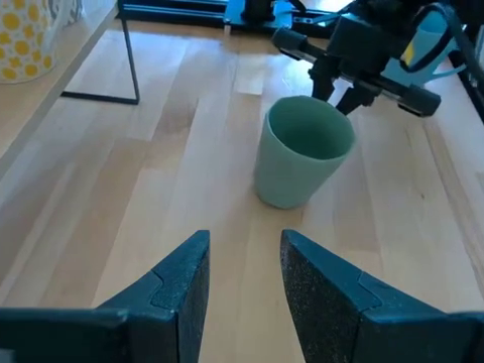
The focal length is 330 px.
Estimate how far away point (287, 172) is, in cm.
32.3
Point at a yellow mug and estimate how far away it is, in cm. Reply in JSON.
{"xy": [3, 30], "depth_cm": 23.5}
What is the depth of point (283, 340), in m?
0.294
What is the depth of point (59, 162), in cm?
41.7
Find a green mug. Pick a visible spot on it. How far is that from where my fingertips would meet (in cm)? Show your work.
Where the fingertips would meet: pixel (244, 242), depth ≈ 11.0 cm
Green mug: pixel (308, 137), depth ≈ 37.2 cm
Forward = object depth − fingertip depth = 37.2 − 11.0 = 26.2 cm
Right of the fingertips ≈ 9.7 cm
Down from the fingertips ≈ -7.3 cm
Total distance = √(forward² + right² + down²) = √(26.2² + 9.7² + (-7.3)²) = 28.9 cm
